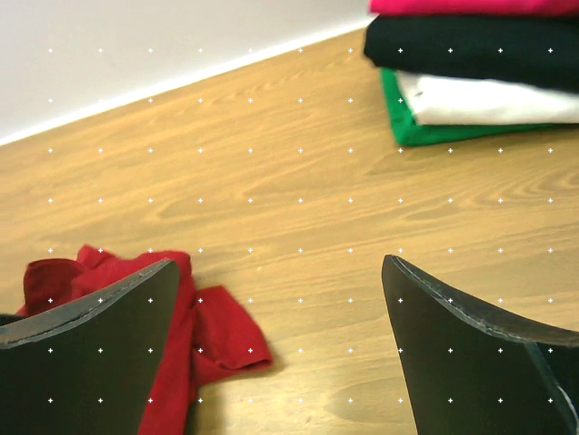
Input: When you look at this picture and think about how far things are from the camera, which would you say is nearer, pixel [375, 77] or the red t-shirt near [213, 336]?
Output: red t-shirt near [213, 336]
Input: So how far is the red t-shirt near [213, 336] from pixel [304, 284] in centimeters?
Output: 8.9
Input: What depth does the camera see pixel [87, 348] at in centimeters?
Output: 8.4
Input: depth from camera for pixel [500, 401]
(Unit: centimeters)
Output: 6.7
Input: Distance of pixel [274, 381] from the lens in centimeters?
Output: 27.9
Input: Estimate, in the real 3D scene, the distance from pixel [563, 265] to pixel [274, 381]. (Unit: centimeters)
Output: 23.1
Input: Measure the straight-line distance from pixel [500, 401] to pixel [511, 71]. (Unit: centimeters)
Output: 28.7
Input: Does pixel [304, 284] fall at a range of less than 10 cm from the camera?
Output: Nope
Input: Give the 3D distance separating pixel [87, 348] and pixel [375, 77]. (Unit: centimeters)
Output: 41.2
